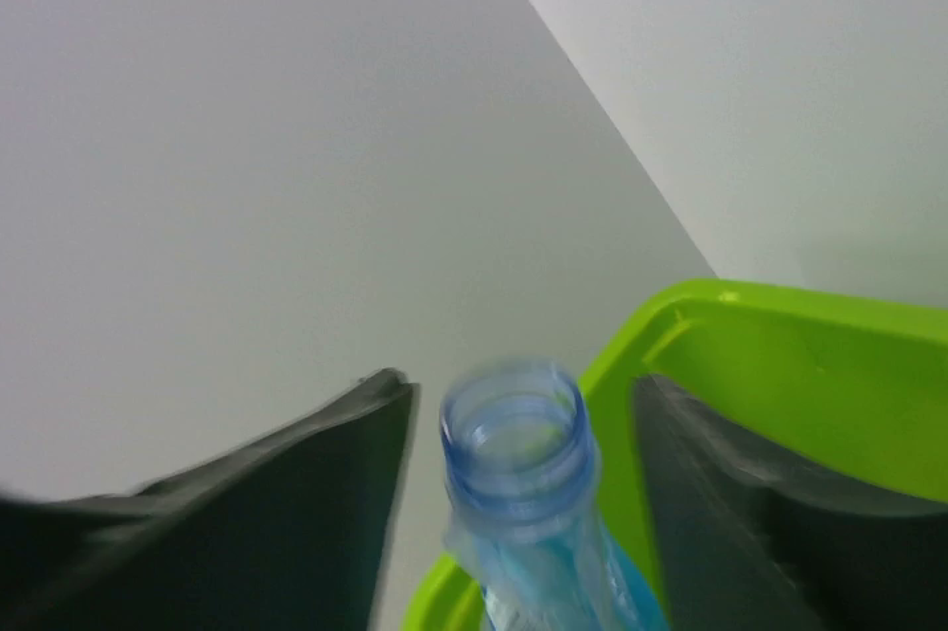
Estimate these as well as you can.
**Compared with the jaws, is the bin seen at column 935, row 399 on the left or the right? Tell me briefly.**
right

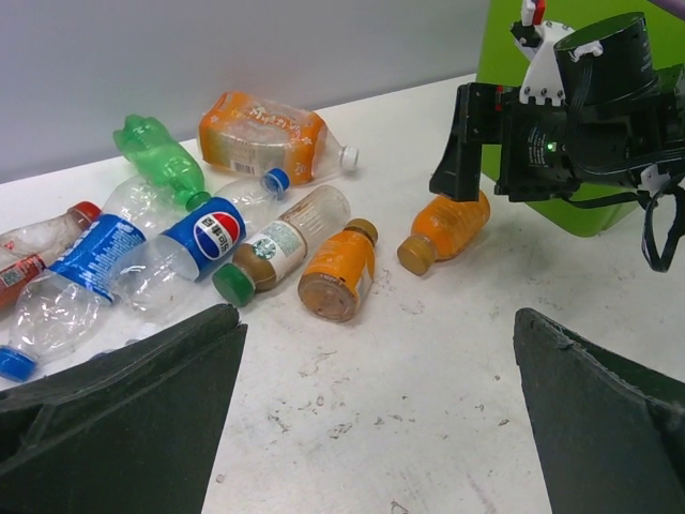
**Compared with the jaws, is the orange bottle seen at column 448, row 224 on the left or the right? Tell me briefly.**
right

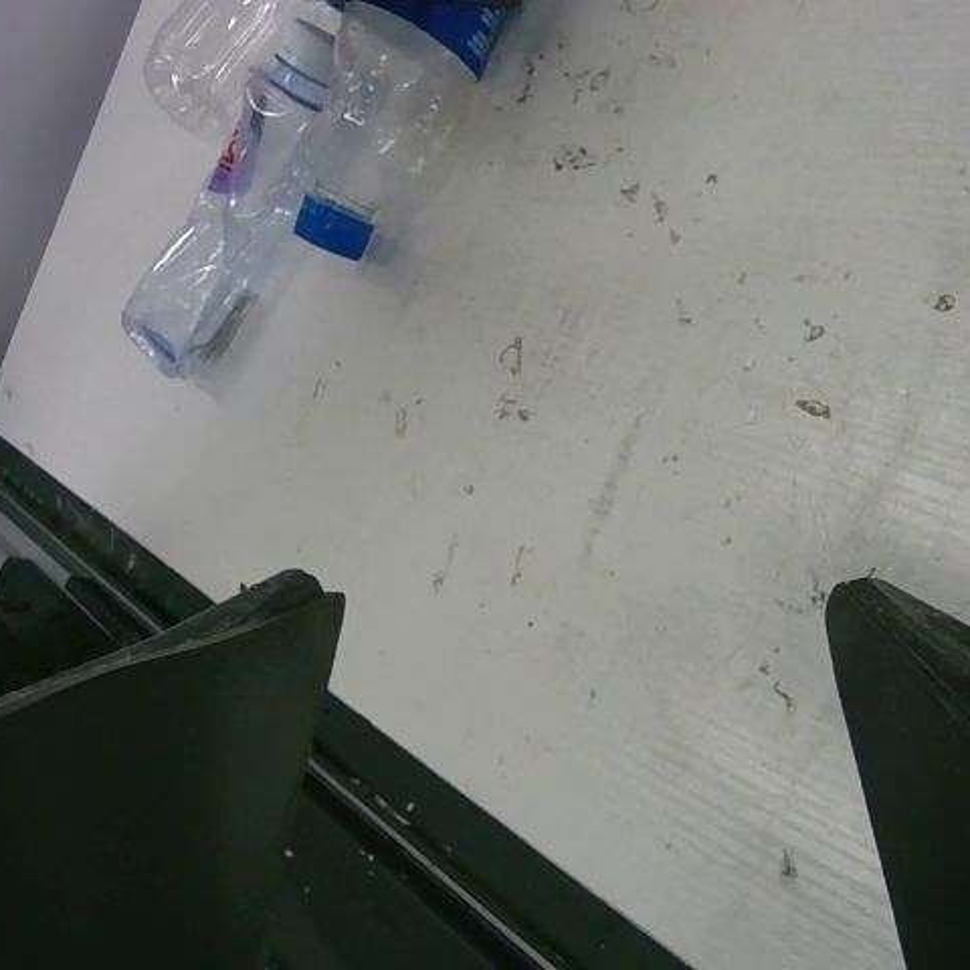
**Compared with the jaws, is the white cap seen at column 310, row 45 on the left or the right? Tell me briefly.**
left

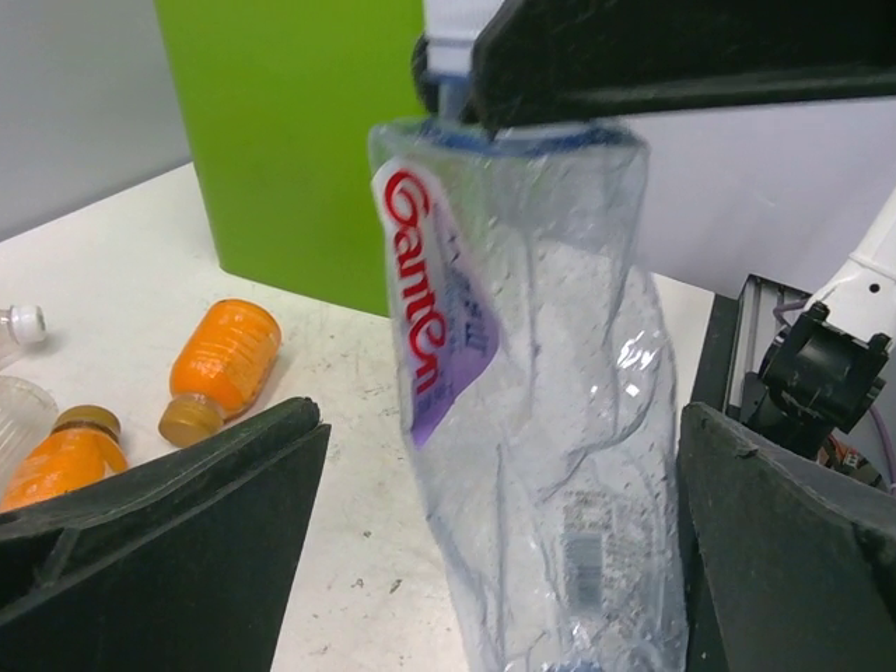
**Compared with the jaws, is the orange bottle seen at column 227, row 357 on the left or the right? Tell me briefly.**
left

